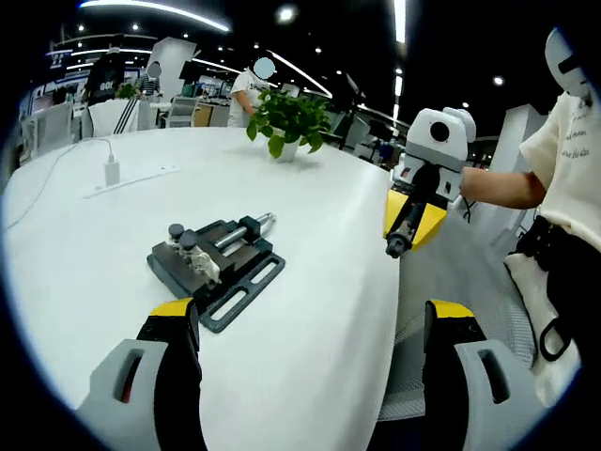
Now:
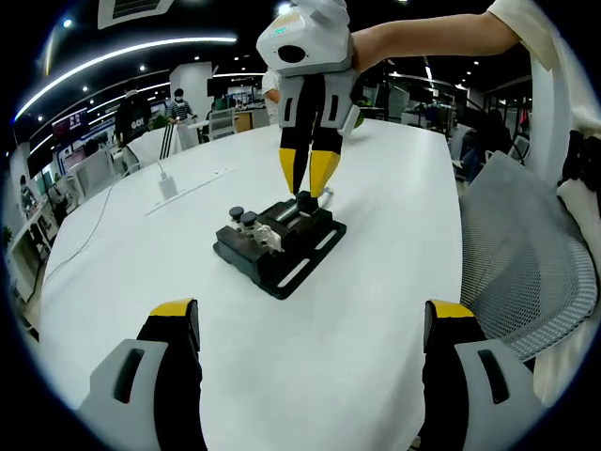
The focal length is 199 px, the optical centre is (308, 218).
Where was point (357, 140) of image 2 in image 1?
[308, 165]
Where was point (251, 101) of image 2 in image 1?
[216, 96]
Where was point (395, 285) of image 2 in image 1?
[329, 329]
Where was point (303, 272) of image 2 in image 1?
[239, 307]
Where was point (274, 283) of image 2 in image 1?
[208, 314]
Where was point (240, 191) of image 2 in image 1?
[182, 195]
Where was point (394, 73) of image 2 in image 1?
[362, 105]
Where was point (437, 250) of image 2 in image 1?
[371, 296]
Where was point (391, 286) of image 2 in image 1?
[324, 329]
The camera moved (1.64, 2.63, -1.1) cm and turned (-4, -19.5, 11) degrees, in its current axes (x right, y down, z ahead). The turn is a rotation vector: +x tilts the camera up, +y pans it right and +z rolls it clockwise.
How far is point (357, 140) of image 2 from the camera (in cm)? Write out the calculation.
In image 1: (308, 165)
Lens distortion: too large to triangulate
Depth by eye ≈ 81.9 cm
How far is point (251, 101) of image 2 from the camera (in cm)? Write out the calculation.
In image 1: (216, 96)
Lens distortion: too large to triangulate
Depth by eye ≈ 515.7 cm
